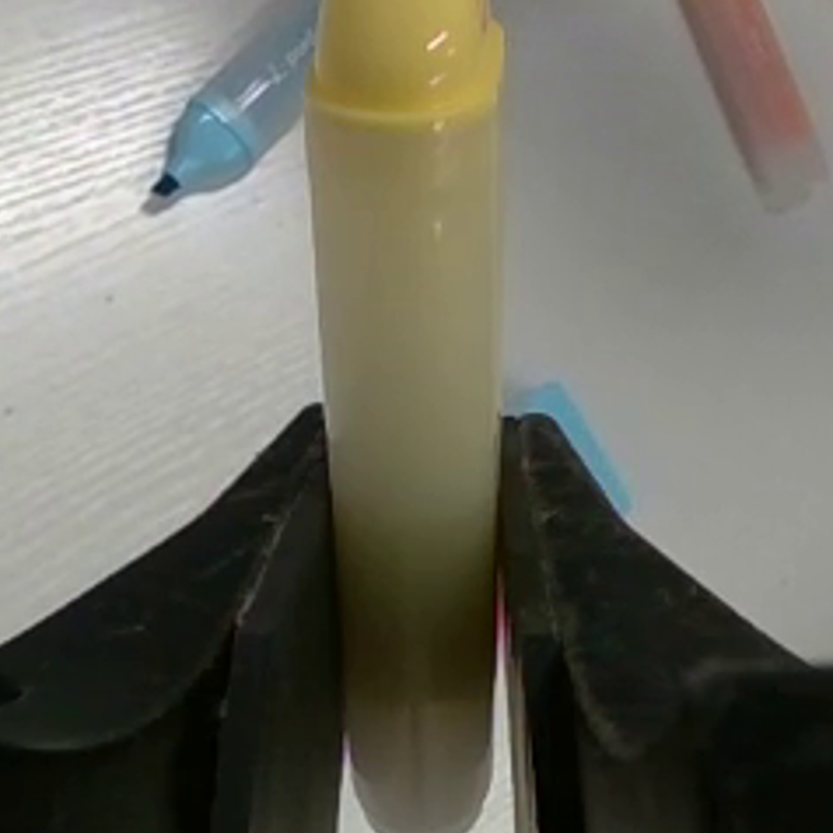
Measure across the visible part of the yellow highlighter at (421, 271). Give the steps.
Actual size: about 1.4 cm
Opposite edges: (315, 270), (497, 272)
Apparent size = sqrt((497 - 315)^2 + (272 - 270)^2) = 182 px
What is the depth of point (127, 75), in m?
0.369
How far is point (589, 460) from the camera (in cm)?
38.9
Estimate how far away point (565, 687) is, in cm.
3.5
